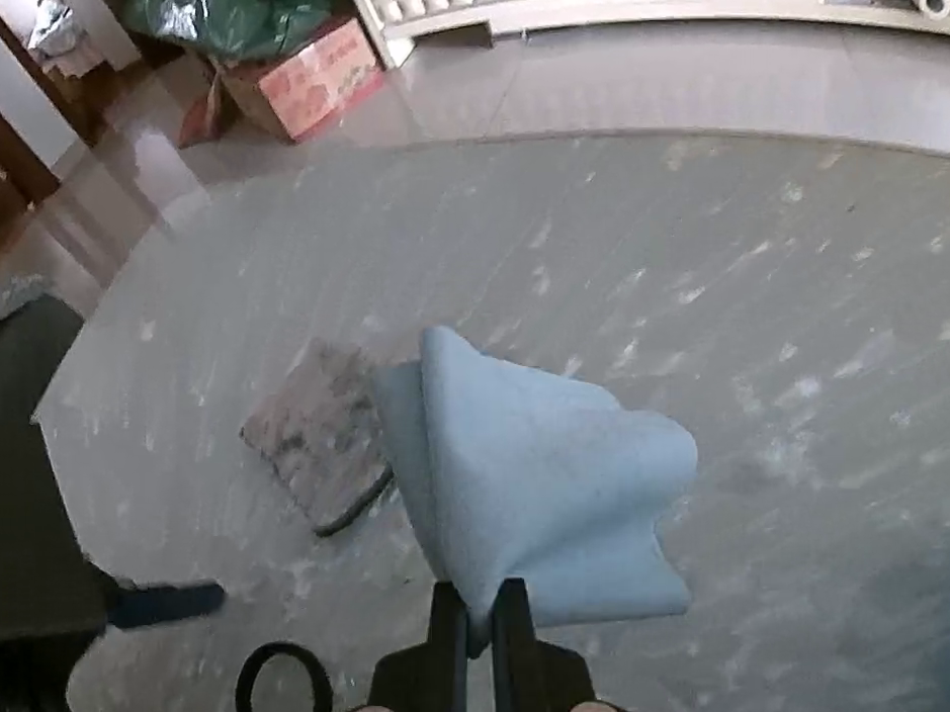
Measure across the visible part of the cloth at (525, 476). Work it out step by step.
True span ≈ 7.2 cm
Endpoints: (404, 502), (693, 441)
Apparent span = √((693 - 404)² + (502 - 441)²) = 295 px
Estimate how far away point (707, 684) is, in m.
0.195
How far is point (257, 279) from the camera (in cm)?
39.9
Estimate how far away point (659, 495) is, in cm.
14.3
